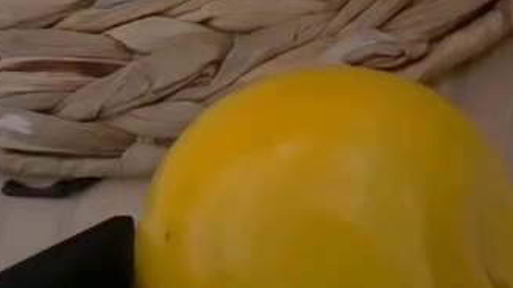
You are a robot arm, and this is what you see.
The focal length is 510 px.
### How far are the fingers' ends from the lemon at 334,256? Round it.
3 cm.

